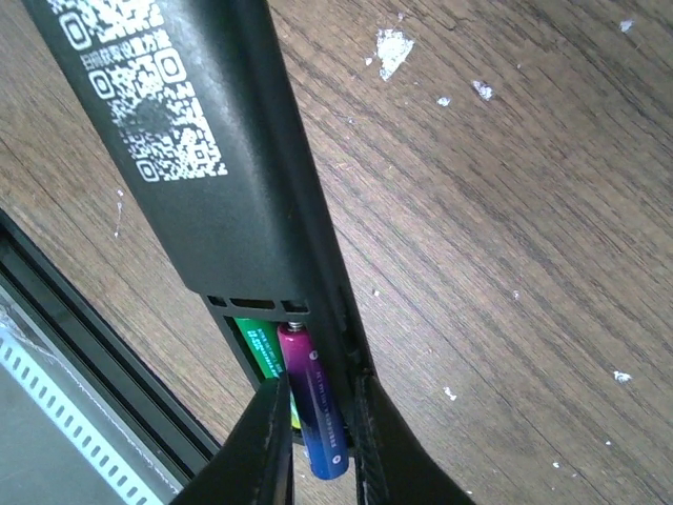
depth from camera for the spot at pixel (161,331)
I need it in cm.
27.5
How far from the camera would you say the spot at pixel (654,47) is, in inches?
5.9
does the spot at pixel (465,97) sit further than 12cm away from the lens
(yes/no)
yes
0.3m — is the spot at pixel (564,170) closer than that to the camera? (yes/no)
yes
